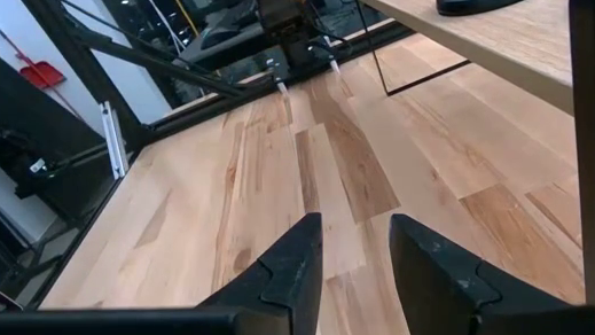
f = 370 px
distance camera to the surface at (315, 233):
9.0 cm
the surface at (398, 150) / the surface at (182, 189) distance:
31.1 cm
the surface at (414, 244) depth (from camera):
8.1 cm
